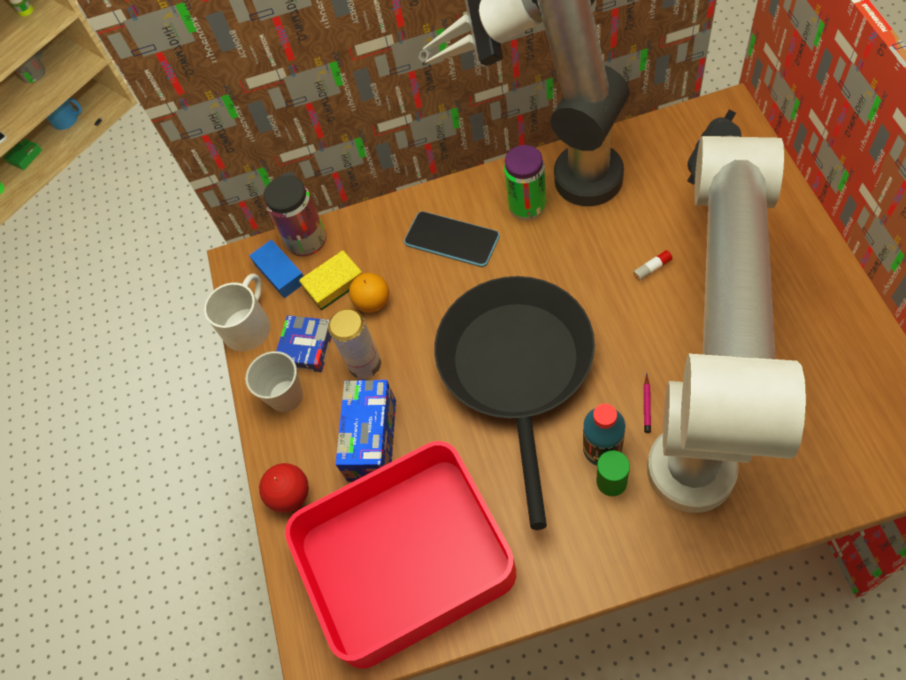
[INFO] farther item, the sponge located at 330,280 vs the cylinder located at 612,473: the sponge
[INFO] estimated depth of the block located at 277,268: 1.43m
[INFO] 3D dist the surface at 90,455 to the block located at 277,268: 1.01m
